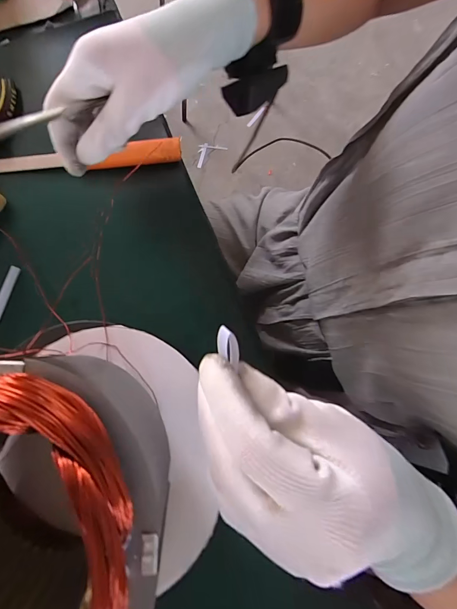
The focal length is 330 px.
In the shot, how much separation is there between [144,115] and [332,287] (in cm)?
22.5

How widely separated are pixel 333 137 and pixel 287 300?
111.1 centimetres

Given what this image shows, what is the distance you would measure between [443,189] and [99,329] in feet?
0.913

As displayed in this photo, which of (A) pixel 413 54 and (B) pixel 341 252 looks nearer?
(B) pixel 341 252

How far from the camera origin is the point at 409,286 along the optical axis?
238 mm

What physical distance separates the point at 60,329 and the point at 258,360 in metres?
0.296

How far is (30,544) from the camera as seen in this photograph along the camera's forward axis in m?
0.254

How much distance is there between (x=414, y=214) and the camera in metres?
0.225

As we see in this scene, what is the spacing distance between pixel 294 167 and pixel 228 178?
0.247 metres

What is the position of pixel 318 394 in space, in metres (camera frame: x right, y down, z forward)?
(0.097, 0.095, 0.431)

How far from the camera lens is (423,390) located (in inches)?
10.28

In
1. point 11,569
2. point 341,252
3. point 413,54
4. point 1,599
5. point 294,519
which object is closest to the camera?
point 294,519

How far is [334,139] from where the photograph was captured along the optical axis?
1277mm

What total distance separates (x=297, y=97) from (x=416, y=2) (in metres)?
1.016

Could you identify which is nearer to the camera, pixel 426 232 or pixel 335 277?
pixel 426 232

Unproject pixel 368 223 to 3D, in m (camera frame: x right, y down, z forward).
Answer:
(0.105, -0.069, 0.265)

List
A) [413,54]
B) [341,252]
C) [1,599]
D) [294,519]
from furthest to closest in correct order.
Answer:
[413,54] → [341,252] → [1,599] → [294,519]

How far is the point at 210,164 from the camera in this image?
1.149m

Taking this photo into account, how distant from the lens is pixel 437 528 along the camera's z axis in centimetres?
21.7

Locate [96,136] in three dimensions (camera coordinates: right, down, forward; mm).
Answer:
(-88, -112, 187)

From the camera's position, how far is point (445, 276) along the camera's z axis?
0.219 metres

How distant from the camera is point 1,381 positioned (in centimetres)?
14.7

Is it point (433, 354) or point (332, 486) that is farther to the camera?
point (433, 354)
